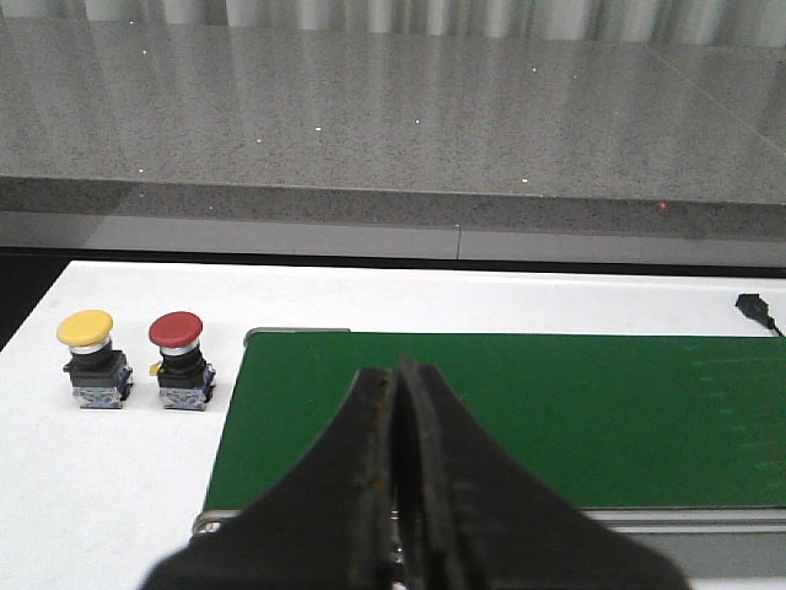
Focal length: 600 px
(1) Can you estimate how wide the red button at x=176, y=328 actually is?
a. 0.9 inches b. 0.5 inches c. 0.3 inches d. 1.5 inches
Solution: d.
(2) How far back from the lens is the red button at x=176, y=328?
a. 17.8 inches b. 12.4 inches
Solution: a.
